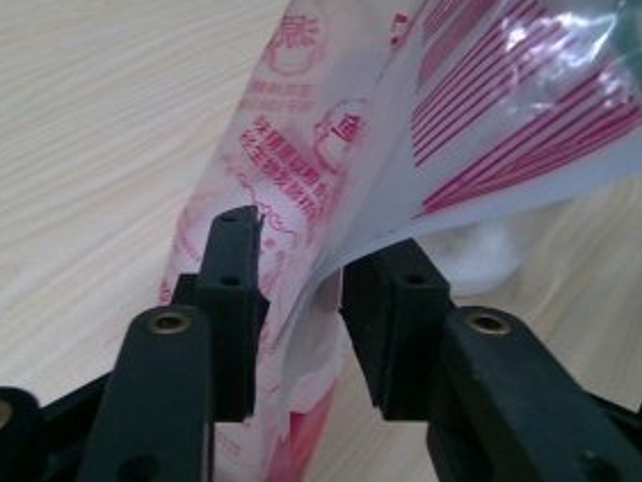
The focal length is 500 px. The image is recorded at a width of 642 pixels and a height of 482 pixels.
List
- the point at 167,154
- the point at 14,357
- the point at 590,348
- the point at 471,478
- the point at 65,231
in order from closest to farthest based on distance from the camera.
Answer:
the point at 471,478
the point at 14,357
the point at 65,231
the point at 590,348
the point at 167,154

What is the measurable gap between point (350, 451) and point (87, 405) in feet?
0.48

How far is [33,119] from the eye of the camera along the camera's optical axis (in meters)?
0.27

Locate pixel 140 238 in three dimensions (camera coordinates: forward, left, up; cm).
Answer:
(23.2, 8.8, 0.1)

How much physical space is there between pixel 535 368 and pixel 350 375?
0.15 metres

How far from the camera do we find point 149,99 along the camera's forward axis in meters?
0.30

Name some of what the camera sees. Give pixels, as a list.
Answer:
- plastic bag (423, 122)

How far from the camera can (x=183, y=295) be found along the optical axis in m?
0.08

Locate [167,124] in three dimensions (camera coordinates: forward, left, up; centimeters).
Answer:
(29.2, 9.3, 7.1)

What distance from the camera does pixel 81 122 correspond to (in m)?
0.28

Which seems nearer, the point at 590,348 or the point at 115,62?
the point at 590,348

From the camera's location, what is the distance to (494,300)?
255 millimetres

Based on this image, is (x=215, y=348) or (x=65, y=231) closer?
(x=215, y=348)

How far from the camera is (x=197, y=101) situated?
1.028 ft

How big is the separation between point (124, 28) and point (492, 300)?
313 mm

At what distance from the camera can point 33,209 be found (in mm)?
230

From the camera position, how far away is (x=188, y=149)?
0.28 meters

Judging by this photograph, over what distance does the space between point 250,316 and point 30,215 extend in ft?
0.65
